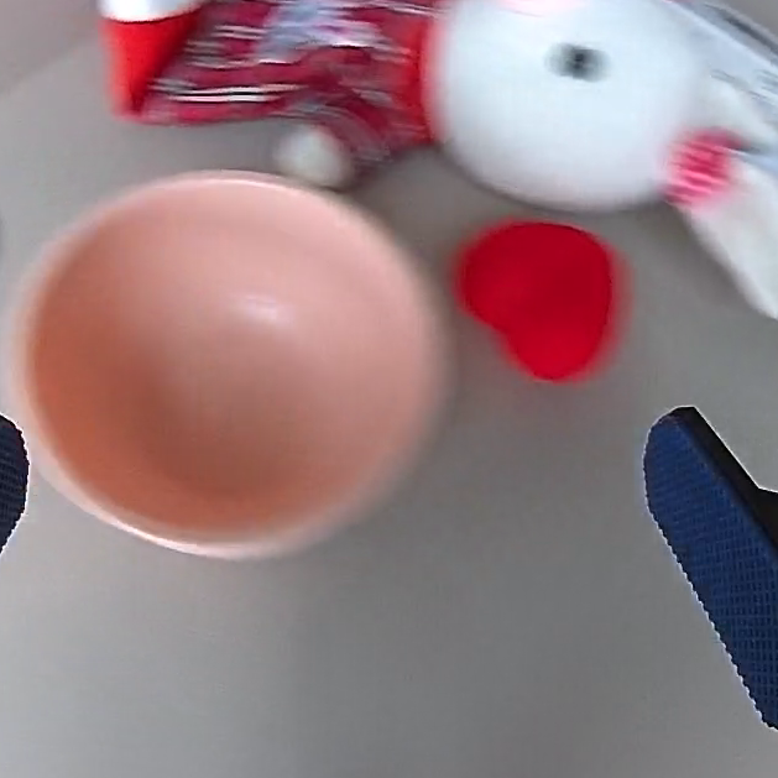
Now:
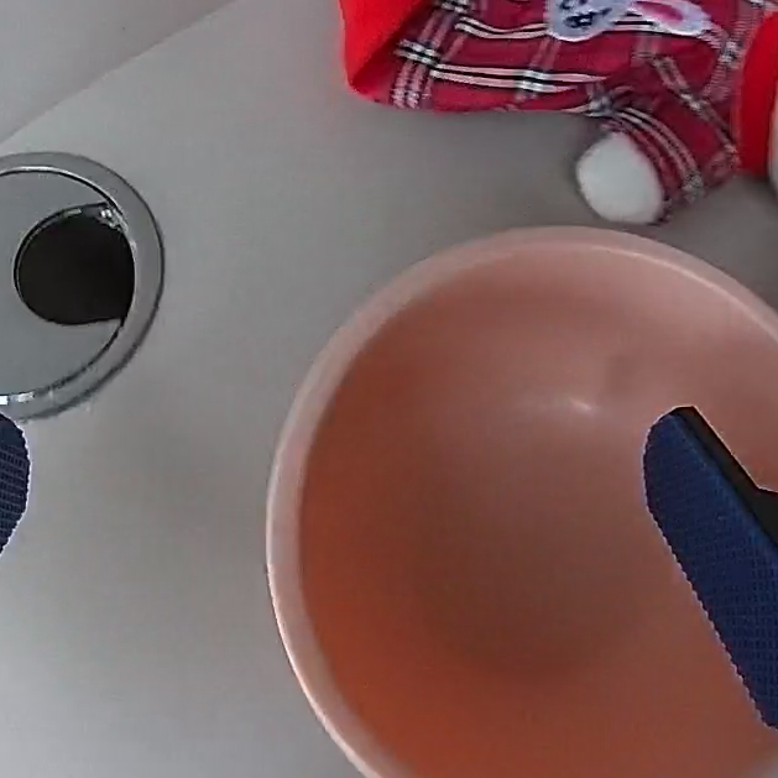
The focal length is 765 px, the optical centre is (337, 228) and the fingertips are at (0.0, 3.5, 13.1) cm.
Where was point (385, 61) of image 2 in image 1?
[143, 93]
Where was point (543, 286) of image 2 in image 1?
[201, 212]
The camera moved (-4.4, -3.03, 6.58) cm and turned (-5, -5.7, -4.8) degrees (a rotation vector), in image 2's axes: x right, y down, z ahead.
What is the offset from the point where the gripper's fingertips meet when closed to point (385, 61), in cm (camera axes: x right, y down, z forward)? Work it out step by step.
In image 1: (143, 93)
Lens distortion: small
Without the rotation = (143, 93) rotated by (5, 5.7, 4.8) degrees = (234, 14)
Shift in x = 234 - 385 = -151 px
Pixels from centre = 234 - 337 = -103 px
Depth = (focal length * move right - pixels from centre * move ahead) / shift = (765 * (-4.4) - (-103) * 6.58) / (-151) = (-3366 - (-677.74)) / (-151) = -2688.26 / (-151) = 17.8 cm
Right of the camera = (x - centre x) * depth / focal length = (385 - 337) * 17.8 / 765 = 1.1 cm
Down from the camera = (y - centre y) * depth / focal length = (61 - 228) * 17.8 / 765 = -3.9 cm
From the fingertips = (right, down, depth) - fingertips = (1.1, -3.9, 17.8) - (0.0, 3.5, 13.1) = (1.1, -7.4, 4.7) cm
Would the fingertips close on that exact spot? no
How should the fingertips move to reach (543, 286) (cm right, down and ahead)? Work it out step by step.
In image 1: (201, 212)
Lens distortion: small
Without the rotation = (201, 212) rotated by (5, 5.7, 4.8) degrees = (282, 137)
Shift in x = 282 - 543 = -261 px
Pixels from centre = 282 - 337 = -55 px
Depth = (focal length * move right - pixels from centre * move ahead) / shift = (765 * (-4.4) - (-55) * 6.58) / (-261) = (-3366 - (-361.9)) / (-261) = -3004.1 / (-261) = 11.5 cm
Right of the camera = (x - centre x) * depth / focal length = (543 - 337) * 11.5 / 765 = 3.1 cm
Down from the camera = (y - centre y) * depth / focal length = (286 - 228) * 11.5 / 765 = 0.9 cm
From the fingertips = (right, down, depth) - fingertips = (3.1, 0.9, 11.5) - (0.0, 3.5, 13.1) = (3.1, -2.6, -1.6) cm
Would the fingertips close on that exact spot? no
